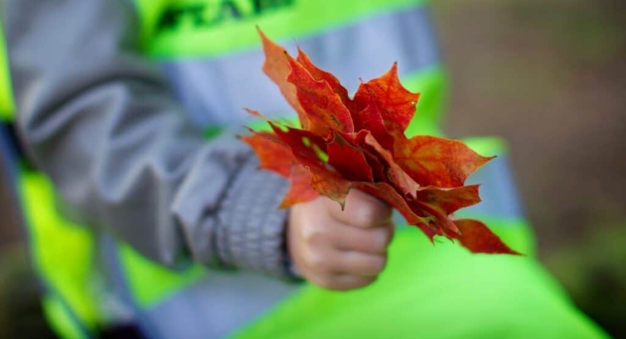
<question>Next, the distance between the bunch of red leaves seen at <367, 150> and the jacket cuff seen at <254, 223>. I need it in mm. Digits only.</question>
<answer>165</answer>
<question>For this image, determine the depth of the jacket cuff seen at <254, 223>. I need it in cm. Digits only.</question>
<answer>67.3</answer>
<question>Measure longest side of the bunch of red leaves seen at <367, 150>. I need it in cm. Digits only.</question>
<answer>15.6</answer>
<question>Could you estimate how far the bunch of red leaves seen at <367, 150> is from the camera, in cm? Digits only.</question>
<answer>52.8</answer>
